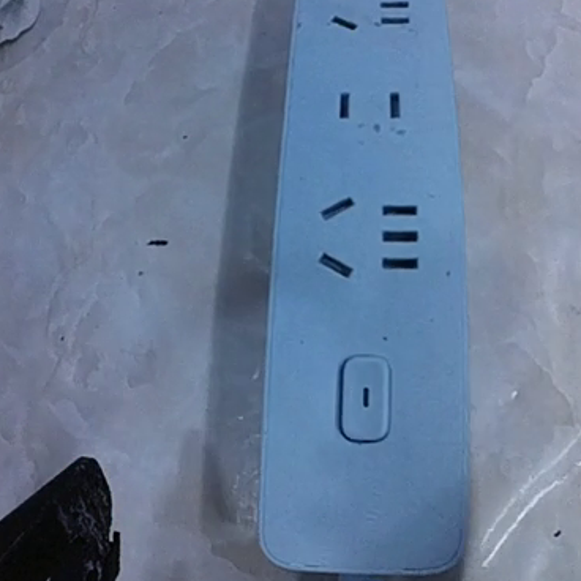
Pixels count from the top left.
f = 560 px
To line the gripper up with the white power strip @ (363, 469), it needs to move 0.4 cm right.
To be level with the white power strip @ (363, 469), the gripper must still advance 1.0 cm.
